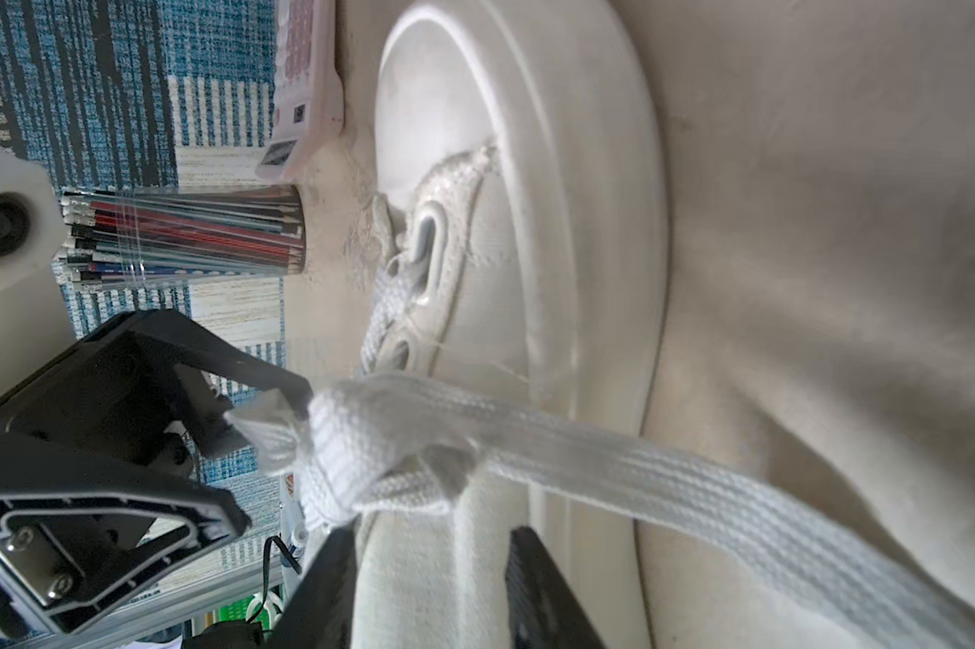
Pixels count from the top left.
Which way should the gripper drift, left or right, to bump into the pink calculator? Left
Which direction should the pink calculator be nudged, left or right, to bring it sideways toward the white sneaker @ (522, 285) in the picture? Right
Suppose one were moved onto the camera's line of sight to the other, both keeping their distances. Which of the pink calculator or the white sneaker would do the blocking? The white sneaker
